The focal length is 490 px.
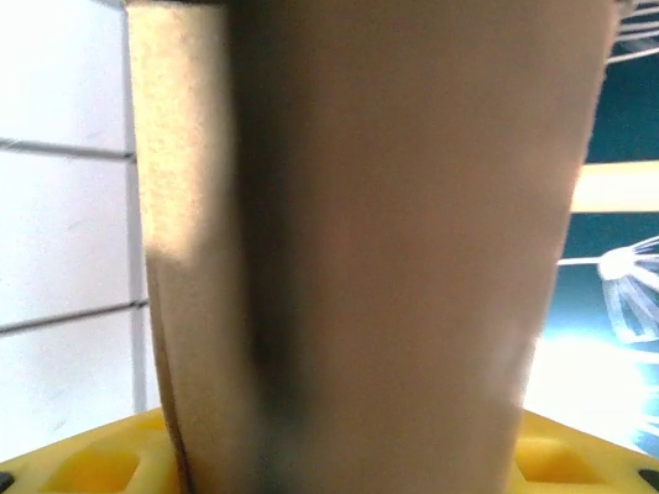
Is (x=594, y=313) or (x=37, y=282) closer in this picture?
(x=37, y=282)

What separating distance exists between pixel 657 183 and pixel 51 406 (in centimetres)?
49.3

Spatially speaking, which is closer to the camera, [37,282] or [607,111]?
[37,282]

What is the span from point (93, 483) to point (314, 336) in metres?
0.044

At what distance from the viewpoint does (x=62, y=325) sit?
28.2 cm

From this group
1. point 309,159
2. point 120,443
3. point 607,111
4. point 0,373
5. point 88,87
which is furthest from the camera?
point 607,111

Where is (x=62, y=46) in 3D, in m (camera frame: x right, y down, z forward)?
(-0.157, -0.118, 0.276)

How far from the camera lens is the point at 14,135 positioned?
0.834 feet

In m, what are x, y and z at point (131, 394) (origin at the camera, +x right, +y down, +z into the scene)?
(-0.135, 0.101, 0.327)

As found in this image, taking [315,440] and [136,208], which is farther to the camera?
[136,208]

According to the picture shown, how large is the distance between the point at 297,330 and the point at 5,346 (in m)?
0.269

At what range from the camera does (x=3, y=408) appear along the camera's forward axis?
0.833 ft

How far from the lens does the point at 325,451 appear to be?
0.180 ft

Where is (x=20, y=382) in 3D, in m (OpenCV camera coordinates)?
(-0.171, 0.075, 0.261)

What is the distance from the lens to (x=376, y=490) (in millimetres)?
56

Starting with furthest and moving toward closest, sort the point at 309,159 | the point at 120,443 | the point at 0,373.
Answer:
the point at 0,373, the point at 120,443, the point at 309,159

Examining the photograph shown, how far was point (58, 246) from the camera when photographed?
27.8 cm

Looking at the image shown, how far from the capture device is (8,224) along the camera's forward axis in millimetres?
253

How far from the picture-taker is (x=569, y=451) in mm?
70

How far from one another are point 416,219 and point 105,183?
11.76 inches

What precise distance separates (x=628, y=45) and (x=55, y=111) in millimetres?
462

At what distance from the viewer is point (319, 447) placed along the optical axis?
0.055 metres
